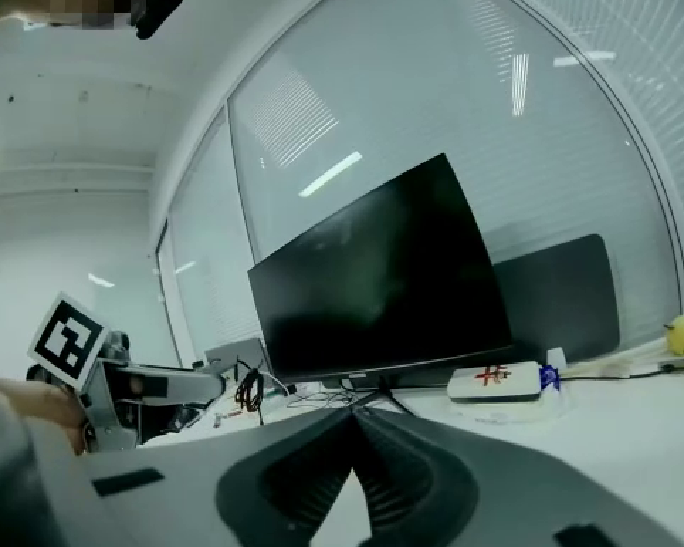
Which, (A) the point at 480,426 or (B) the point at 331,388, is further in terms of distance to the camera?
(B) the point at 331,388

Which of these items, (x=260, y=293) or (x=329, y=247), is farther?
(x=260, y=293)

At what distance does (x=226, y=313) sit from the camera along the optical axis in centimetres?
110.1

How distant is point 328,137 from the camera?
2.173 ft

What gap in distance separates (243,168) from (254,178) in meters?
0.137

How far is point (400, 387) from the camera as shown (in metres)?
0.491

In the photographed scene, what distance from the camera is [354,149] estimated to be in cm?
61.0

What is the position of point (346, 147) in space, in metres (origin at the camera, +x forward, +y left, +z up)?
(0.624, -0.013, 0.389)

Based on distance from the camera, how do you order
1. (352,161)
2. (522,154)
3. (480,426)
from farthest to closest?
(352,161) → (522,154) → (480,426)

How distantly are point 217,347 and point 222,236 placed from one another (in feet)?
2.113

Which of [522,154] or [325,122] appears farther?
[325,122]

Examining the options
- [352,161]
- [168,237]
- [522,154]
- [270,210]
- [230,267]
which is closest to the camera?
[522,154]

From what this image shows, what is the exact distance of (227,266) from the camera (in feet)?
3.455

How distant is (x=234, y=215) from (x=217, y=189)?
299mm

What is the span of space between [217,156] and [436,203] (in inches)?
52.44

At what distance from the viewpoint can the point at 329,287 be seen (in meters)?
0.474

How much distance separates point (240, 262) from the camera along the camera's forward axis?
0.970 metres

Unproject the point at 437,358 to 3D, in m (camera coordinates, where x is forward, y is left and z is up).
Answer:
(0.340, -0.171, -0.149)

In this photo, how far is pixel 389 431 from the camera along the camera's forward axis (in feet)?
0.230

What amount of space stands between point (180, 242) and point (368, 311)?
6.014 ft

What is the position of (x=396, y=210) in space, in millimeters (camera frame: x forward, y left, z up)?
(391, -101, 118)

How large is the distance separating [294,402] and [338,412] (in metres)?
0.662

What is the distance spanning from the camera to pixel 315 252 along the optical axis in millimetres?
497
